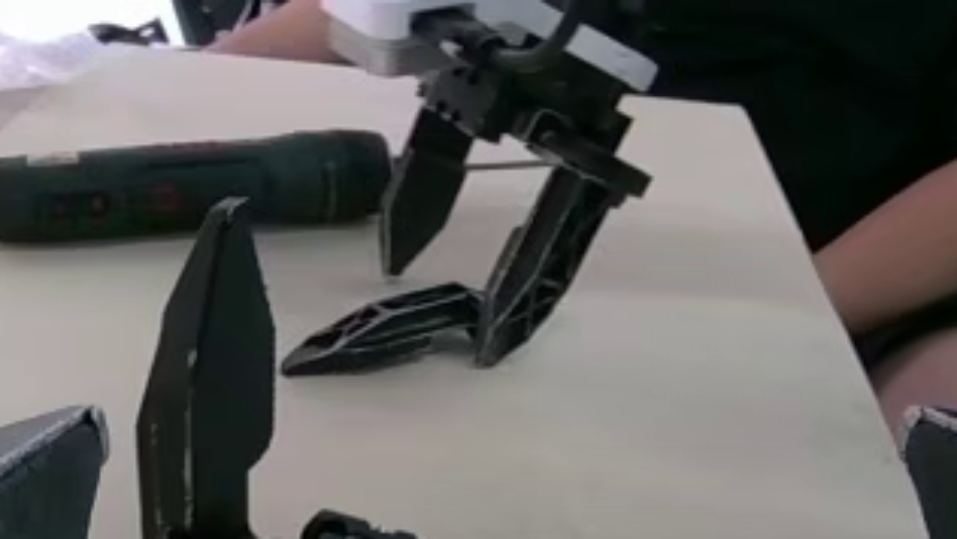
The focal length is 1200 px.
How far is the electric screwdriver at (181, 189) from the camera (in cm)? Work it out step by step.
Real size ~ 3.5 cm
Endpoints: (178, 147), (185, 231)
Size in the image = sqrt((185 - 178)**2 + (231 - 147)**2) = 84 px
Depth = focal length * real size / size in the image = 1200 * 3.5 / 84 = 50.0 cm
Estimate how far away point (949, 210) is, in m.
0.820
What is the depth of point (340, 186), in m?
0.506
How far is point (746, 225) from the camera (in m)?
0.545
